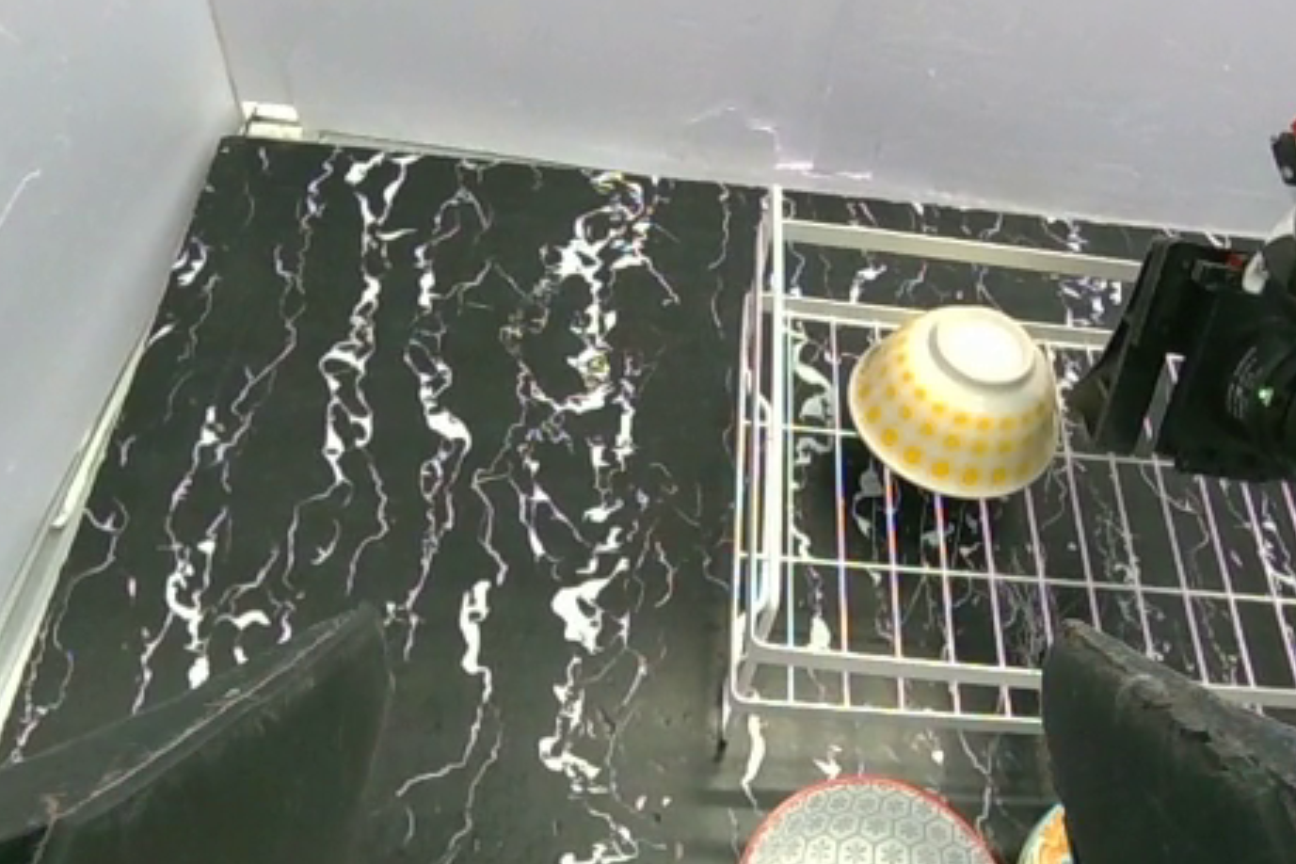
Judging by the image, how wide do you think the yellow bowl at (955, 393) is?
10.8 centimeters
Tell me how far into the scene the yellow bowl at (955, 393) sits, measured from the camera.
57.0 centimeters
